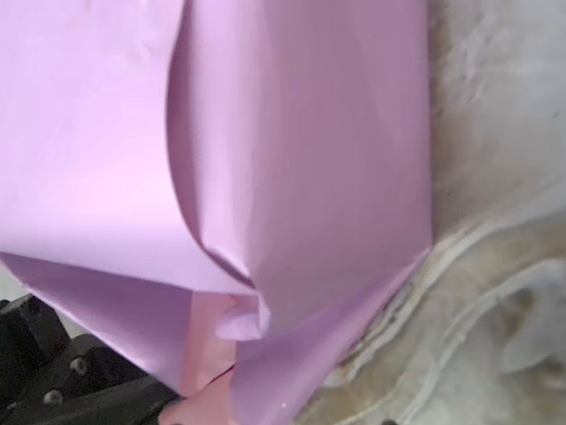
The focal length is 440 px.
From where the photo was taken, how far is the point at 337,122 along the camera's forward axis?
4.00 inches

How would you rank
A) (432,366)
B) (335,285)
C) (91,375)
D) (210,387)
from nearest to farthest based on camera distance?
(335,285) < (432,366) < (210,387) < (91,375)

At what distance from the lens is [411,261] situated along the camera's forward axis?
0.431 feet

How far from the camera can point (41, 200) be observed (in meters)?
0.12

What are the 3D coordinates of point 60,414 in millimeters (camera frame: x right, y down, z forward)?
(-74, 63, 150)

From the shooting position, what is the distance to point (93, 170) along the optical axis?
10.9 cm

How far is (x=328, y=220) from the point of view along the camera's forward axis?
0.330 feet

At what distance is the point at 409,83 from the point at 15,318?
17.5cm

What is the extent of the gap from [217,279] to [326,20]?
59mm

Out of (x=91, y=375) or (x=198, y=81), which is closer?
(x=198, y=81)

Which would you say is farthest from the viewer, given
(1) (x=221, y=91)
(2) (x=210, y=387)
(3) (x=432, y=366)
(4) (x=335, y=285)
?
(2) (x=210, y=387)

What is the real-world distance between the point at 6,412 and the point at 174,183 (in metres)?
0.12

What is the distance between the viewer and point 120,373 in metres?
0.20

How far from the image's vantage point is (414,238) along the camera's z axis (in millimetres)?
128

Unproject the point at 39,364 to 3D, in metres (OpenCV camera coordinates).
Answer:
(-0.102, 0.059, 0.188)

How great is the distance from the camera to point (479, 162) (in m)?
0.12

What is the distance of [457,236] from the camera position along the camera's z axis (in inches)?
5.07

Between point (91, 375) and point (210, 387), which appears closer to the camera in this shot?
point (210, 387)

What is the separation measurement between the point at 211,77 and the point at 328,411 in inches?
4.68

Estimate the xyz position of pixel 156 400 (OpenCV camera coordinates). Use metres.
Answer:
(-0.044, 0.062, 0.159)

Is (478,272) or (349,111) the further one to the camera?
(478,272)

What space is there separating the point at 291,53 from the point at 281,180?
0.03m

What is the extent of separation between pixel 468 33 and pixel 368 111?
45mm
